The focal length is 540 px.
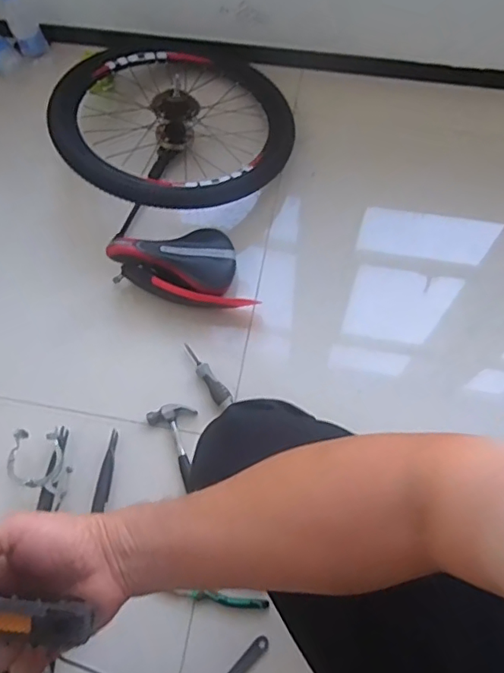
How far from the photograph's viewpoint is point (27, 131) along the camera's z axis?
4.097 feet

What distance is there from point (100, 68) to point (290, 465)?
3.791 feet

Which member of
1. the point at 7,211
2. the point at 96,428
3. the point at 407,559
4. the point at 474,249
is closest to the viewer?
the point at 407,559

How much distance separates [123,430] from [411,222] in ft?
6.711

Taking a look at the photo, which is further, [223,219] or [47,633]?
[223,219]

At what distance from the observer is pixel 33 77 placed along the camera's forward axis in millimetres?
1293

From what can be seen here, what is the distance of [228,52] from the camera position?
1333 mm

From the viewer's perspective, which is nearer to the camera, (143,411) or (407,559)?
(407,559)

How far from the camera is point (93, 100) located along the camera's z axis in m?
1.265

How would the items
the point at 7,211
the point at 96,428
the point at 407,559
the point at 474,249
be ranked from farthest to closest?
the point at 474,249 → the point at 7,211 → the point at 96,428 → the point at 407,559

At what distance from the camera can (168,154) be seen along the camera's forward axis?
3.973 feet

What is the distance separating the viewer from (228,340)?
3.590ft

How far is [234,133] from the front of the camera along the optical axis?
1.177 metres

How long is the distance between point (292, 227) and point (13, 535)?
2.530 metres

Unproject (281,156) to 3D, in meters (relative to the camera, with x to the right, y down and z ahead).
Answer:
(0.061, -0.369, 1.114)

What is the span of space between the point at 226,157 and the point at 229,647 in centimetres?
92.2

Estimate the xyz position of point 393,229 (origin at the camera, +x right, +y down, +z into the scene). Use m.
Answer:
(0.701, -0.528, 2.688)

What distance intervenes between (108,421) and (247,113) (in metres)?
0.735

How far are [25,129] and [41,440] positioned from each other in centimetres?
72.7

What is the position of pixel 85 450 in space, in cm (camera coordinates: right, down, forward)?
(-30.7, 20.9, 99.6)

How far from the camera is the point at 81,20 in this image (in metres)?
1.285

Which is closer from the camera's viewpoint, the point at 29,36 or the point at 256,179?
the point at 256,179

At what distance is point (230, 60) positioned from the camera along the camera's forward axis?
1.289 meters
